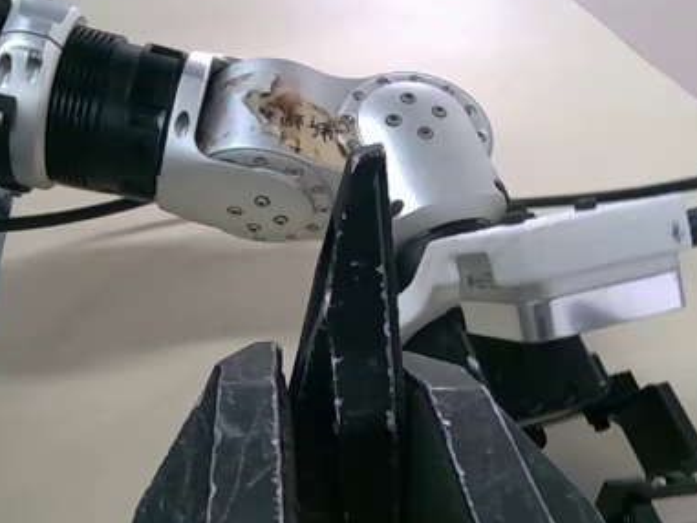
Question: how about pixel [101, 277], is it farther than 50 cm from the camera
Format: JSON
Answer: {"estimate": false}

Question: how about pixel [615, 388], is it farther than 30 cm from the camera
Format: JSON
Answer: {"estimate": false}

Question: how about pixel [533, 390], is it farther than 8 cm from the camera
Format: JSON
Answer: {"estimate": true}

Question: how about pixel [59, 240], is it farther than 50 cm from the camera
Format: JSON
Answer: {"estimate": false}

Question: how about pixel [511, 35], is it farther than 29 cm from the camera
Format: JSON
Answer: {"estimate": true}

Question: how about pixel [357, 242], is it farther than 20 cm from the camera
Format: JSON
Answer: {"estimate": false}

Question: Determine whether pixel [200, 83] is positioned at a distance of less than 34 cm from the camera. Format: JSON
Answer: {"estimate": true}

